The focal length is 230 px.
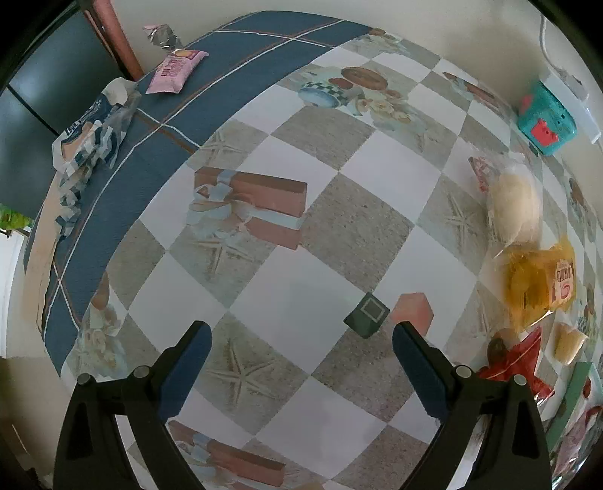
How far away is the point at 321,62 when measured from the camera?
0.195m

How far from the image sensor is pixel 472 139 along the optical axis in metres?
0.164

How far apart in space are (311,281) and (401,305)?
0.060 meters

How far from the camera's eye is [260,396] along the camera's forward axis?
12.6cm

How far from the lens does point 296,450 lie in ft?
0.380

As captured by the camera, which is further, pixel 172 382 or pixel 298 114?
pixel 298 114

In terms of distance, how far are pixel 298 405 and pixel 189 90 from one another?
1.070 feet

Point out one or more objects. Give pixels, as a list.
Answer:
- pink packet (175, 70)

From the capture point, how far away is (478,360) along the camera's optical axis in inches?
4.78

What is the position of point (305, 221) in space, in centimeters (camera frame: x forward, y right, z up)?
(15.1, 0.4, 2.5)

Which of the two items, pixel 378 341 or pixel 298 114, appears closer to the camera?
pixel 378 341

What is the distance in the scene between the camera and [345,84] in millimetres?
182

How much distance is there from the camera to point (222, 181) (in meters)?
0.161

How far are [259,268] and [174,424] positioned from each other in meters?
0.138

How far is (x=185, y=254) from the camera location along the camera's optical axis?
0.490 ft

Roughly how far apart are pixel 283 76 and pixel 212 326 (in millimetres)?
246

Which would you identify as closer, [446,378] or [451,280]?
[446,378]

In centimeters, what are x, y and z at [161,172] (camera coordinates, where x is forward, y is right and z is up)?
(16.8, -12.3, 7.6)
